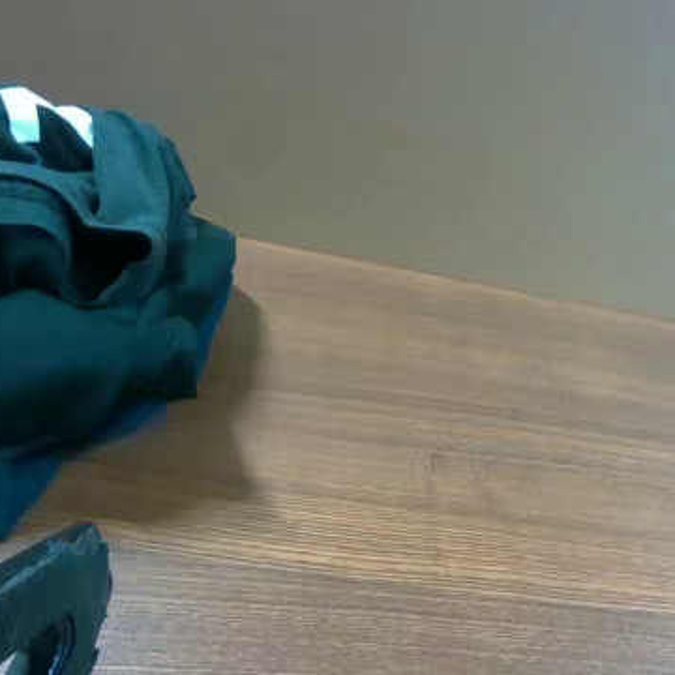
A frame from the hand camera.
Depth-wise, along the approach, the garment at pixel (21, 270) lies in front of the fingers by 192 mm.
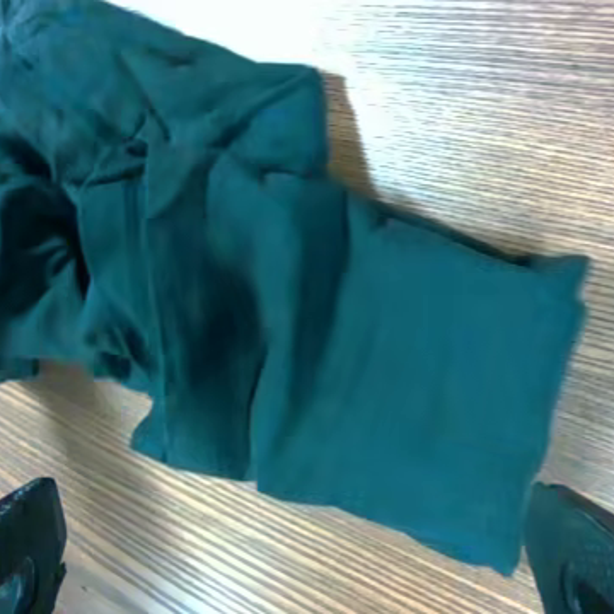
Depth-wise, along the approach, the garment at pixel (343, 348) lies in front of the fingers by 154 mm.
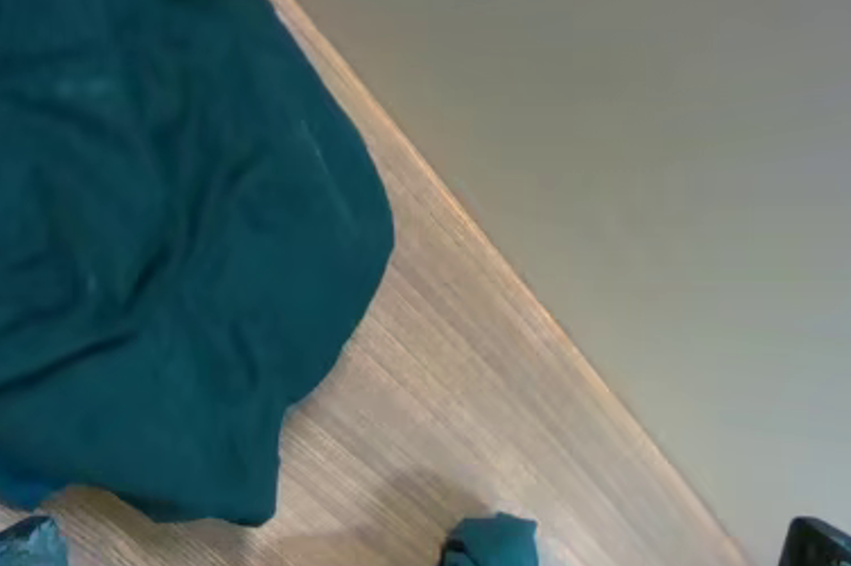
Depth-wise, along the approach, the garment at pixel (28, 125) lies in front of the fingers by 233 mm.
